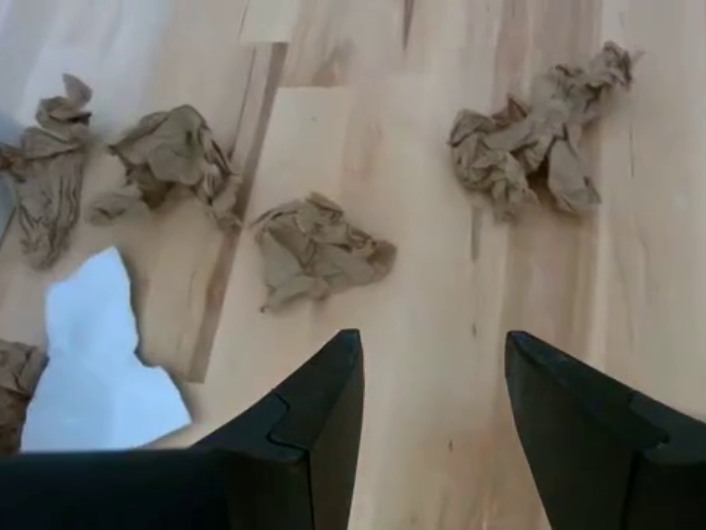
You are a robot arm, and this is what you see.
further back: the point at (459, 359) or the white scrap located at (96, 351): The white scrap located at (96, 351).
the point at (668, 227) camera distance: 20cm.
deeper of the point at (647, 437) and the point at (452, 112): The point at (452, 112).
